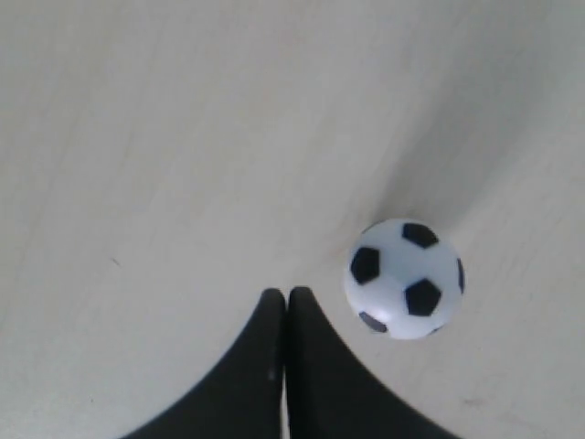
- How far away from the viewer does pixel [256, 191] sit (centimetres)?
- 14.7 cm
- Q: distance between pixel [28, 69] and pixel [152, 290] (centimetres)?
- 7.8 cm
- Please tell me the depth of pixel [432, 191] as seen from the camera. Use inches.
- 5.9 in
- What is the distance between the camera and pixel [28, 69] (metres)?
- 0.133 m
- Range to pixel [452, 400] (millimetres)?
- 174 mm
